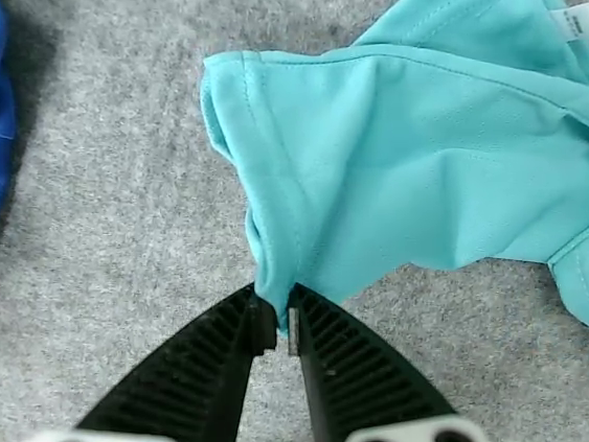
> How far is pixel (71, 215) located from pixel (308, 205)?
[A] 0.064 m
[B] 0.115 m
[B] 0.115 m
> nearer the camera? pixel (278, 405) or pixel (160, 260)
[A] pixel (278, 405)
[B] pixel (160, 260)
[B] pixel (160, 260)
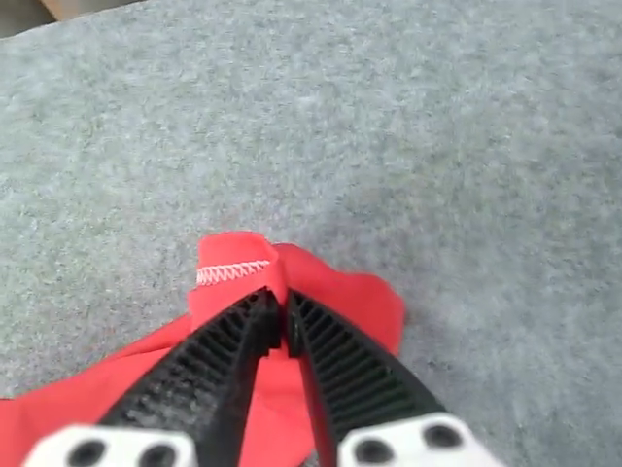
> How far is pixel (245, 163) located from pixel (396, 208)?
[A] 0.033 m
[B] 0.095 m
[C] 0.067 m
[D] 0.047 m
[B] 0.095 m
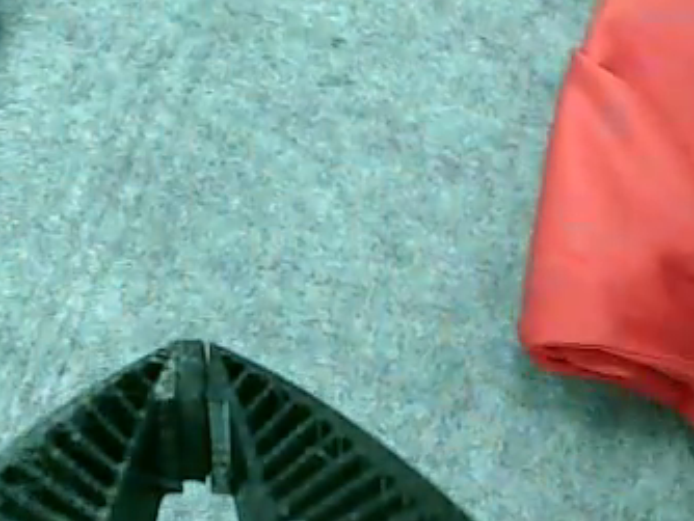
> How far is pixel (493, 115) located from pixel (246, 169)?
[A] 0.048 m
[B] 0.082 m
[B] 0.082 m
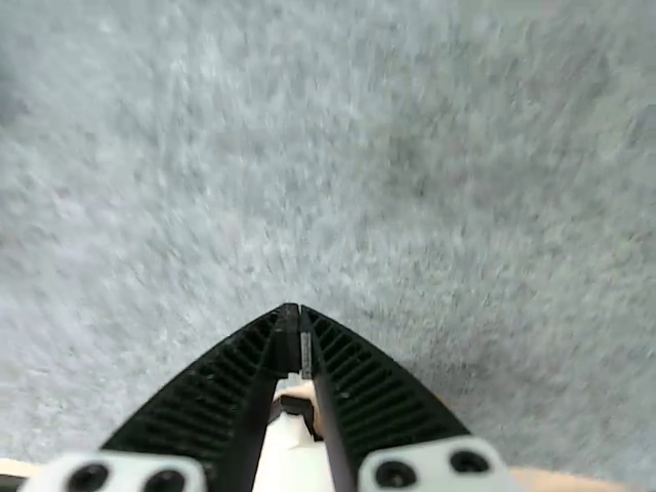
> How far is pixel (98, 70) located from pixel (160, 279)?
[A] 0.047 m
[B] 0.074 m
[B] 0.074 m
